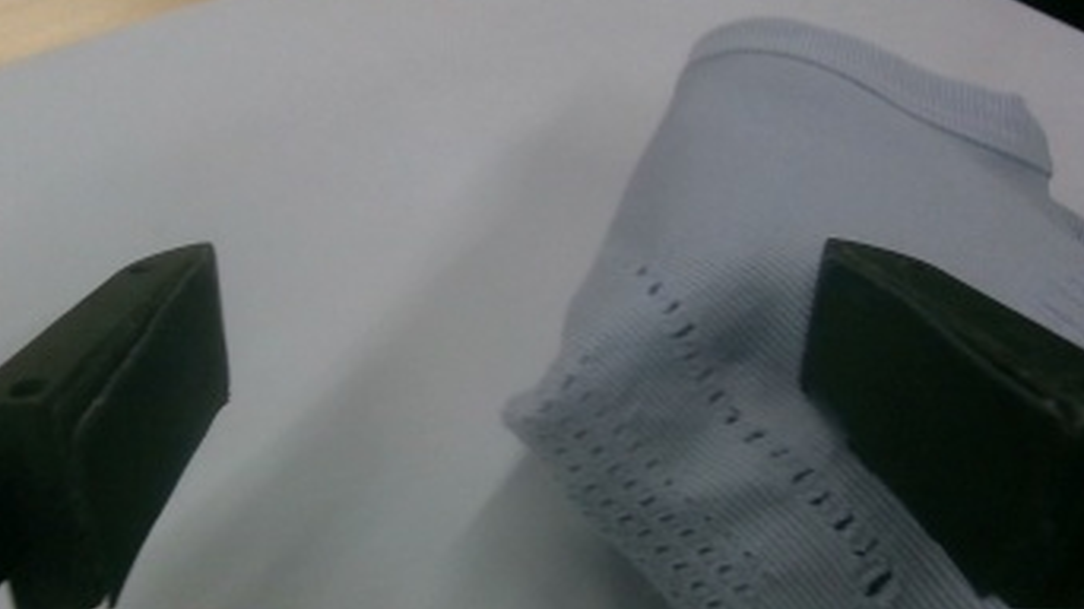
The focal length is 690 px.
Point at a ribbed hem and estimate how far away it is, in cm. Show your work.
Position in the image: (987, 115)
Endpoints: (715, 31), (1044, 136)
Apparent size = sqrt((1044 - 715)^2 + (136 - 31)^2) = 345 px
Actual size: about 6.9 cm
Depth = focal length * actual size / apparent size = 690 * 6.9 / 345 = 13.8 cm
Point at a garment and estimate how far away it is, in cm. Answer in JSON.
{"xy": [822, 144], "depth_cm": 12.5}
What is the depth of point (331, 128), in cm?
19.2
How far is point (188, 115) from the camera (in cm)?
18.6
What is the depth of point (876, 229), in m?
0.102
